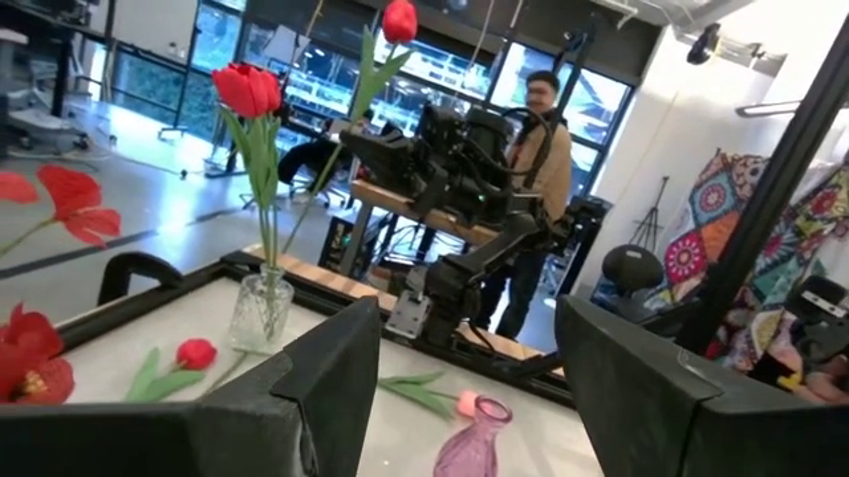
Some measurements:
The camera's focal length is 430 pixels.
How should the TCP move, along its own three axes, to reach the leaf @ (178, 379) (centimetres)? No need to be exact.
27 centimetres left, 22 centimetres down, 26 centimetres forward.
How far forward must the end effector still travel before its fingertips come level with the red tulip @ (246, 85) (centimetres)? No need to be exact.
33 centimetres.
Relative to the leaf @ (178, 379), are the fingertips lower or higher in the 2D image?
Higher.
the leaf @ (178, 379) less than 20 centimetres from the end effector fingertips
No.
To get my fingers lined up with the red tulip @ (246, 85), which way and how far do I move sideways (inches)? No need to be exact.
7 inches left.
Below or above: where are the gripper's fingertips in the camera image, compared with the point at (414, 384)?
Above.
